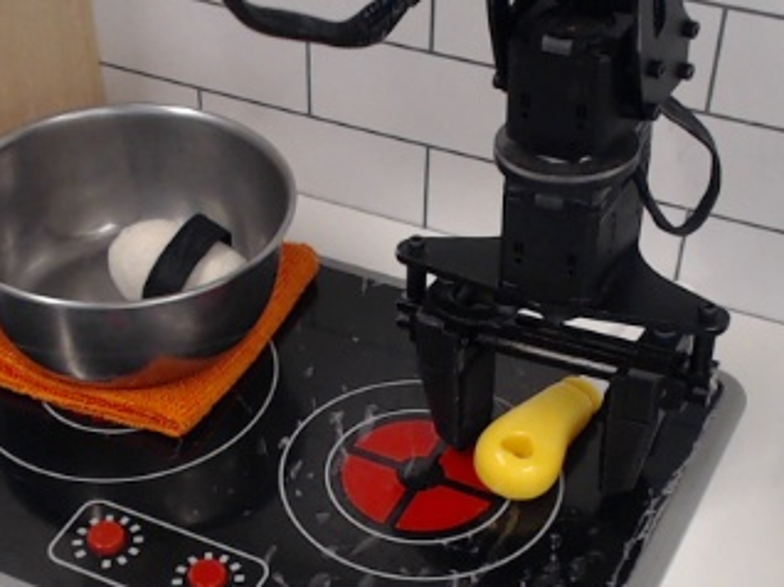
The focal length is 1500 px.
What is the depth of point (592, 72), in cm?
39.0
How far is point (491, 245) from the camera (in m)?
0.47
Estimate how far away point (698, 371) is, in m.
0.44
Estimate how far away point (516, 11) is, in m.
0.41
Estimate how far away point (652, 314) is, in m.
0.43
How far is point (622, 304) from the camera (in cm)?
43.7
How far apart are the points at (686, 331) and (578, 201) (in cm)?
5.0
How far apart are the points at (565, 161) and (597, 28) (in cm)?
3.6
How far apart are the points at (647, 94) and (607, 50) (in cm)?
1.9
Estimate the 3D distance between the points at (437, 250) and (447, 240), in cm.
0.7
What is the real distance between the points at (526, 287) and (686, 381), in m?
0.05
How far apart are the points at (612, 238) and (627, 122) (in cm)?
3.6
